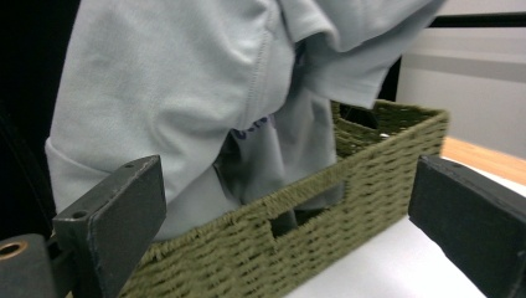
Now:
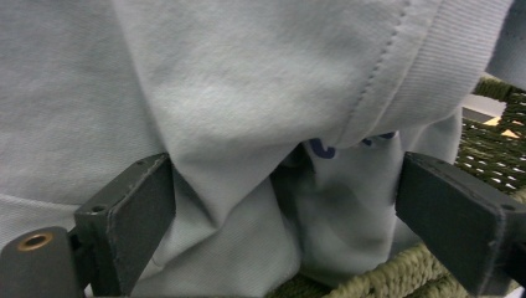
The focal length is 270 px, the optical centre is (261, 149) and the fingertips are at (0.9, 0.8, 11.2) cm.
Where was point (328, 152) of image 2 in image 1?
[243, 135]
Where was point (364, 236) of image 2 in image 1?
[270, 183]
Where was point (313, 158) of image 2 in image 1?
[237, 141]
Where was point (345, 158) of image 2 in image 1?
[252, 137]
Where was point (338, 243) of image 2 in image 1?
[258, 191]
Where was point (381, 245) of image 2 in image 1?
[280, 183]
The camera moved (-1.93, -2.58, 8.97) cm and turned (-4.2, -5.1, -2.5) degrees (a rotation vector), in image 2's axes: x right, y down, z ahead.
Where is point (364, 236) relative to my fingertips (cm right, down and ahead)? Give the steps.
Match in image 1: (270, 183)
Lens distortion: small
Corrected for the turn = (270, 183) rotated by (4.2, 5.1, 2.5) degrees = (293, 164)
Shift in y = 164 - 236 = -72 px
Pixels from centre = 164 - 149 = 15 px
Depth = (focal length · move down - pixels from centre · move ahead) / shift = (270 · (-2.58) - 15 · 8.97) / (-72) = (-696.6 - 134.55) / (-72) = -831.15 / (-72) = 11.5 cm
Right of the camera = (x - centre x) · depth / focal length = (364 - 261) · 11.5 / 270 = 4.4 cm
Down from the camera = (y - centre y) · depth / focal length = (236 - 149) · 11.5 / 270 = 3.7 cm
Offset = (right, down, depth) - fingertips = (4.4, 3.7, 11.5) - (0.9, 0.8, 11.2) = (3.5, 2.9, 0.3) cm
Between the fingers? no
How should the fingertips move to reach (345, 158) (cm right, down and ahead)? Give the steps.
Match in image 1: (252, 137)
Lens distortion: small
Corrected for the turn = (252, 137) rotated by (4.2, 5.1, 2.5) degrees = (277, 117)
Shift in x = 277 - 345 = -68 px
Pixels from centre = 277 - 261 = 16 px
Depth = (focal length · move right - pixels from centre · move ahead) / shift = (270 · (-1.93) - 16 · 8.97) / (-68) = (-521.1 - 143.52) / (-68) = -664.62 / (-68) = 9.8 cm
Right of the camera = (x - centre x) · depth / focal length = (345 - 261) · 9.8 / 270 = 3.0 cm
Down from the camera = (y - centre y) · depth / focal length = (158 - 149) · 9.8 / 270 = 0.3 cm
Offset = (right, down, depth) - fingertips = (3.0, 0.3, 9.8) - (0.9, 0.8, 11.2) = (2.1, -0.5, -1.4) cm
Between the fingers? maybe
